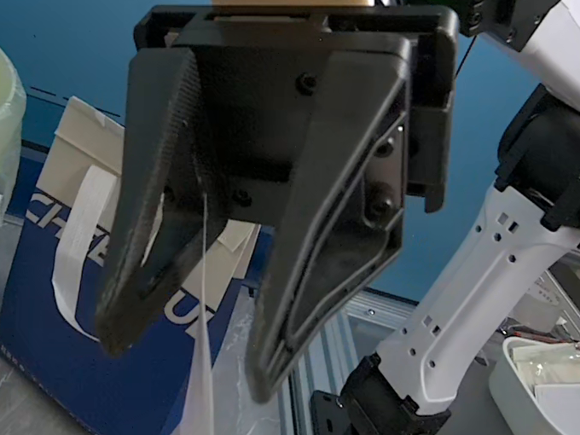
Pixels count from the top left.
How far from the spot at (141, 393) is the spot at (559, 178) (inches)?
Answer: 14.7 inches.
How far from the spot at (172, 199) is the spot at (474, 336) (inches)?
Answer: 15.5 inches.
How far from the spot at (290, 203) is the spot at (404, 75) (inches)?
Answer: 1.8 inches.
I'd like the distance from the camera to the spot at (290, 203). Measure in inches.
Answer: 5.6 inches.
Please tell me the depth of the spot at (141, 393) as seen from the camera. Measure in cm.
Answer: 50.4 centimeters.
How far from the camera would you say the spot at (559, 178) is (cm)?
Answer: 45.7 centimeters.
